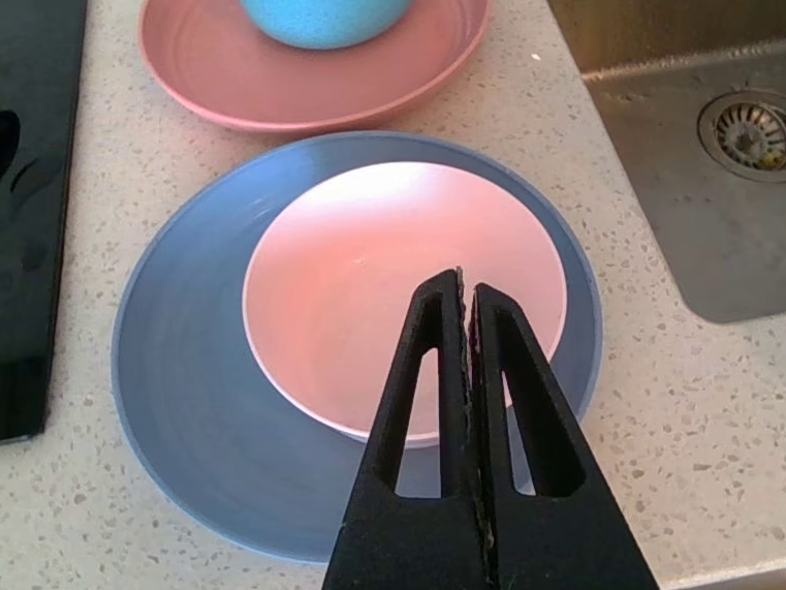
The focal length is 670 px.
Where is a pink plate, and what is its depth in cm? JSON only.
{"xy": [399, 220], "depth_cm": 28.4}
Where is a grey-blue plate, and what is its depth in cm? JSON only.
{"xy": [252, 465], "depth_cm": 26.1}
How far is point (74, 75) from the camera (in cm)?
38.1
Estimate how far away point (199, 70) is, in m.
0.37
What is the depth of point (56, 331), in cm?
30.6
